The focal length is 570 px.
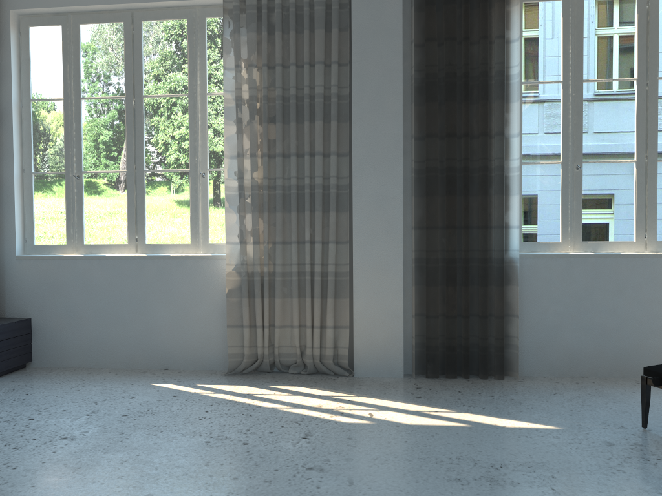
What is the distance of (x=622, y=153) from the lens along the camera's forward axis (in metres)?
4.28

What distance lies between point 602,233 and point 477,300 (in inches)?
42.2

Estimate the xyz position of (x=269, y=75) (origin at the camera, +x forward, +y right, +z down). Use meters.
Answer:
(4.40, -0.47, -1.38)

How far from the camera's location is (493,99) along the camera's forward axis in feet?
13.9

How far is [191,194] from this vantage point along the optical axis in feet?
15.2

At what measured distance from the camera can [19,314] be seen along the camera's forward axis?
15.5 ft

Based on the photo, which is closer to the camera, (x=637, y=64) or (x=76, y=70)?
(x=637, y=64)

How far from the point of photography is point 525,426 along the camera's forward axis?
125 inches

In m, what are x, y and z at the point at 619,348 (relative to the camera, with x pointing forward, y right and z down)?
(4.22, 2.13, 0.69)

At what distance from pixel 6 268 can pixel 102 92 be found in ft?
5.44

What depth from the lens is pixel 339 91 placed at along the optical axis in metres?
4.35

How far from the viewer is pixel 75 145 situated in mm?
4730

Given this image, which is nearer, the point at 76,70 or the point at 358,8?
the point at 358,8

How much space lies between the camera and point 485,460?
2.69 m

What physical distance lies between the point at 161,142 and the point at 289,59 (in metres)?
1.23

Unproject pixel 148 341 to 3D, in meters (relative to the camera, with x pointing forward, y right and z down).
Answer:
(4.61, -1.47, 0.69)

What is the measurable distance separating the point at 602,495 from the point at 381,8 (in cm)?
344

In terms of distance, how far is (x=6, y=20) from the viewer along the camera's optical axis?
4656mm

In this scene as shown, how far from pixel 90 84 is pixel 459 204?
123 inches

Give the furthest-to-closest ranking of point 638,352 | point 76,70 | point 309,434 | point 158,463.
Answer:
1. point 76,70
2. point 638,352
3. point 309,434
4. point 158,463

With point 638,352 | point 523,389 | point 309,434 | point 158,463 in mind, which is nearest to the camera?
point 158,463

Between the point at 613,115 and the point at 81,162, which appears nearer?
the point at 613,115

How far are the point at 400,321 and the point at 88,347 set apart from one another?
2.54m
